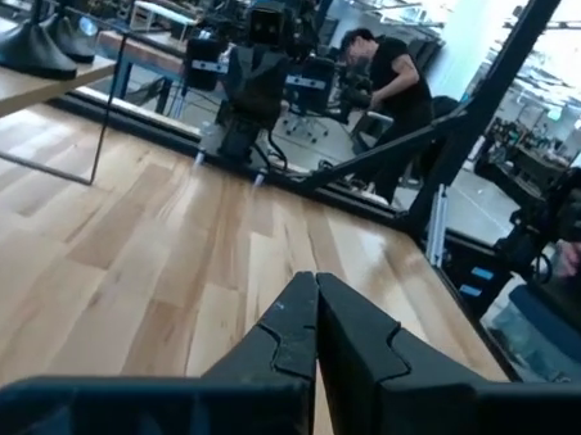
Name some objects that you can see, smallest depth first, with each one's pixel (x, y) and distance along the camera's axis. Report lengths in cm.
- black round stand base: [73, 45], 38.7 cm
- wooden workbench: [145, 54], 174.9 cm

